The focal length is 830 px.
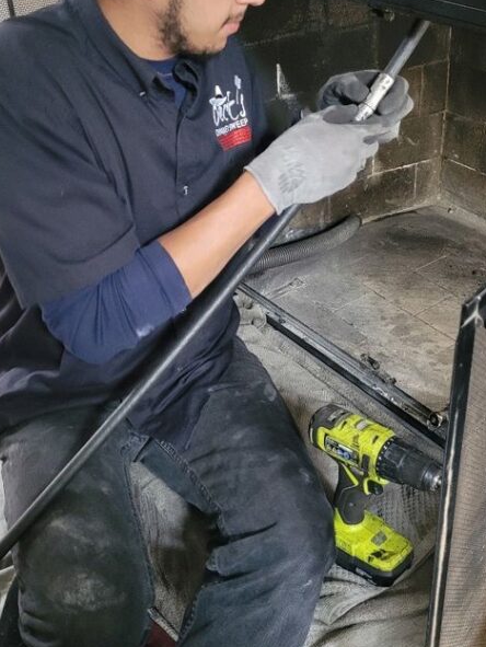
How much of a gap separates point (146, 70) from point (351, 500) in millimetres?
683

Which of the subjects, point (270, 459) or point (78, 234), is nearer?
point (78, 234)

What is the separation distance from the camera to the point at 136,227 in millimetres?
1155

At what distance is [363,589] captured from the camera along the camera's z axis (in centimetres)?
122

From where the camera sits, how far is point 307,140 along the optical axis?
3.72 feet

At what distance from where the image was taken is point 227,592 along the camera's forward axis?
108 centimetres

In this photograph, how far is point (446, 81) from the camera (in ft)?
5.41

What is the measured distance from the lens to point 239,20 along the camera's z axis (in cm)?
112

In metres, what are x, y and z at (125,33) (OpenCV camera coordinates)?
(-0.16, -0.39, 1.11)

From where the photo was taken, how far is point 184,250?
108 centimetres

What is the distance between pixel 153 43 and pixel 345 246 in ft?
2.41

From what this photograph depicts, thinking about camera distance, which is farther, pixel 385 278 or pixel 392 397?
pixel 385 278

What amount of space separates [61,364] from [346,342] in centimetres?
54

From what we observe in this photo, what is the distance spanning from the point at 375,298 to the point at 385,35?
50 centimetres

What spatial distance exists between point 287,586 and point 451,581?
33 centimetres

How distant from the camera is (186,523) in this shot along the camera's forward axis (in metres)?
1.29

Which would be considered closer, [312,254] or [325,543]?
[325,543]

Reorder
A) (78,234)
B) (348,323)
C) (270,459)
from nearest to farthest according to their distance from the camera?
1. (78,234)
2. (270,459)
3. (348,323)

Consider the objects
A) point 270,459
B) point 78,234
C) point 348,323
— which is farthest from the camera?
point 348,323

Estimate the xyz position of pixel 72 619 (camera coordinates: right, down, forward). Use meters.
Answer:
(-0.23, 0.40, 1.11)

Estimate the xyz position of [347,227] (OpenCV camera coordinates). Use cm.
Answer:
(22, -20, 172)

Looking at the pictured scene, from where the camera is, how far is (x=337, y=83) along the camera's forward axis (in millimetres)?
1255

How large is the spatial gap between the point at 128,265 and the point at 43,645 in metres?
0.54
